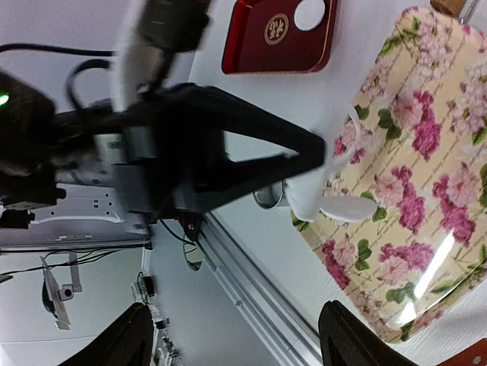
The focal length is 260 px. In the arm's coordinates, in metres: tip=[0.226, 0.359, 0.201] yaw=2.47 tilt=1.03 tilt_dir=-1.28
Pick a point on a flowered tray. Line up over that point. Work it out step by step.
Flowered tray: at (405, 263)
Going straight down, the gripper lands at: (409, 240)
Error right in the picture ≈ -0.004 m
Error up in the picture ≈ -0.024 m
Picture right, in the arm's axes = (cos(yaw), sin(yaw)) = (cos(2.47), sin(2.47)) = (-0.783, 0.622)
Picture up, in the arm's axes = (-sin(yaw), cos(yaw)) = (-0.622, -0.783)
Move = error right × picture right + error up × picture up = -0.004 × (-0.783, 0.622) + (-0.024) × (-0.622, -0.783) = (0.018, 0.016) m
Goal = tip + move = (0.226, 0.359) + (0.018, 0.016) = (0.244, 0.375) m
Length of the move = √(0.018² + 0.016²) = 0.024 m
Lined up before the move (within 0.02 m)? 0.024 ≥ 0.02, so no
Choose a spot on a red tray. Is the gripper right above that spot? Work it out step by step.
Red tray: at (256, 49)
Going straight down, the gripper lands at: (409, 240)
Error right in the picture ≈ -0.226 m
Error up in the picture ≈ 0.294 m
Picture right, in the arm's axes = (cos(yaw), sin(yaw)) = (cos(2.47), sin(2.47)) = (-0.783, 0.622)
Picture up, in the arm's axes = (-sin(yaw), cos(yaw)) = (-0.622, -0.783)
Move = error right × picture right + error up × picture up = -0.226 × (-0.783, 0.622) + 0.294 × (-0.622, -0.783) = (-0.006, -0.371) m
Goal = tip + move = (0.226, 0.359) + (-0.006, -0.371) = (0.220, -0.012) m
Length of the move = √((-0.006)² + (-0.371)²) = 0.371 m
Lined up (within 0.02 m)? 0.371 ≥ 0.02, so no
